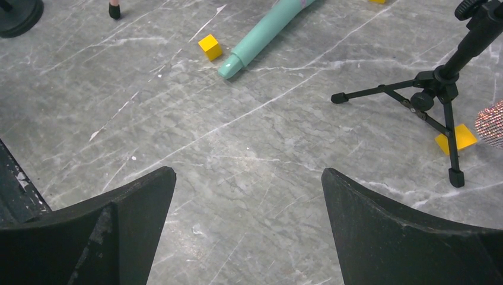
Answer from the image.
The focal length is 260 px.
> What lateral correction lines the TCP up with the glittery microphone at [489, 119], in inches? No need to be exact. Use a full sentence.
In the left-right direction, the glittery microphone at [489, 119] is displaced from the claw by 8 in right.
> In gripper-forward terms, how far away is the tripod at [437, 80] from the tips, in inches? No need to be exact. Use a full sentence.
Projected onto the approach axis, the distance from the fingertips to the tripod at [437, 80] comes to 5 in.
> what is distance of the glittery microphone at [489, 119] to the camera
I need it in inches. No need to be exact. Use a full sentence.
The glittery microphone at [489, 119] sits 8 in from the camera.
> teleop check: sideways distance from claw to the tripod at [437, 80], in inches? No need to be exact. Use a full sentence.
The lateral offset of the tripod at [437, 80] from the gripper fingertips is 7 in right.
